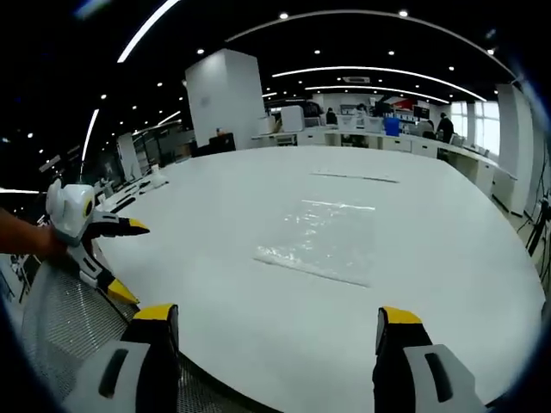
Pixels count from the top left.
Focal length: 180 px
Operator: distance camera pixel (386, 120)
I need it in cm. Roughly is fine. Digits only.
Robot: 179
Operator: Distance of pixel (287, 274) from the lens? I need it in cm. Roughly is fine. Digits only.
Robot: 24
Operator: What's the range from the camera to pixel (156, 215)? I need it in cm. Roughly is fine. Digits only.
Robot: 48
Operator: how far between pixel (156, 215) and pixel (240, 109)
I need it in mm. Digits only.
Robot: 2560
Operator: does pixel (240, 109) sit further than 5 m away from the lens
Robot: nope
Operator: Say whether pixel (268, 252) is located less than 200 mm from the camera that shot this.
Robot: nope
